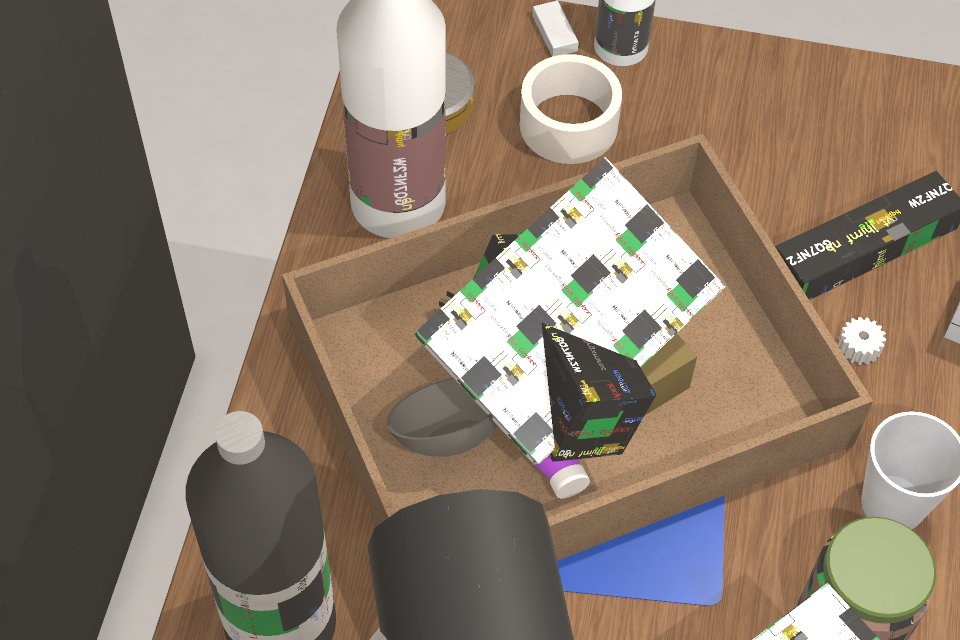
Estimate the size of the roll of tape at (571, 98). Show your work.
Real size ≈ 10.5 cm
Edges: (564, 163), (576, 55)
Apparent size = √((576 - 564)² + (163 - 55)²) = 109 px
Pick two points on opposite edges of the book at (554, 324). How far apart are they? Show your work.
Real size ≈ 21.1 cm
Edges: (474, 400), (665, 222)
Apparent size = √((665 - 474)² + (400 - 222)²) = 261 px
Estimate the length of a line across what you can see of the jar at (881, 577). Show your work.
Real size ≈ 8.4 cm
Edges: (820, 552), (932, 598)
Apparent size = √((932 - 820)² + (598 - 552)²) = 121 px
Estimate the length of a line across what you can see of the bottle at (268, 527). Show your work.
Real size ≈ 8.4 cm
Edges: (197, 538), (321, 520)
Apparent size = √((321 - 197)² + (538 - 520)²) = 125 px
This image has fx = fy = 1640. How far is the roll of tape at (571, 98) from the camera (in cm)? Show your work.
Depth = focal length × real size / apparent size = 1640 × 10.5 / 109 = 158.0 cm
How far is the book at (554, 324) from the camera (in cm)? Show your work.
Depth = focal length × real size / apparent size = 1640 × 21.1 / 261 = 132.6 cm
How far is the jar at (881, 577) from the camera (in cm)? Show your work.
Depth = focal length × real size / apparent size = 1640 × 8.4 / 121 = 113.9 cm
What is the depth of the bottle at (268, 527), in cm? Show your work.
Depth = focal length × real size / apparent size = 1640 × 8.4 / 125 = 110.2 cm
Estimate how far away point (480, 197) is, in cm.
153.0
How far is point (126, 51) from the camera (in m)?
2.787
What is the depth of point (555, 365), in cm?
128.9
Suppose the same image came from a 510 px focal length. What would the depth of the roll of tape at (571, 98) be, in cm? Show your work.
Depth = focal length × real size / apparent size = 510 × 10.5 / 109 = 49.1 cm
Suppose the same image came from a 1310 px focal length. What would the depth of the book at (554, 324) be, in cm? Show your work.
Depth = focal length × real size / apparent size = 1310 × 21.1 / 261 = 105.9 cm
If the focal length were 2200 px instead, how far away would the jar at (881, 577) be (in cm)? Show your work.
Depth = focal length × real size / apparent size = 2200 × 8.4 / 121 = 152.7 cm
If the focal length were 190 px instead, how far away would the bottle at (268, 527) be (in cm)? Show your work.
Depth = focal length × real size / apparent size = 190 × 8.4 / 125 = 12.8 cm
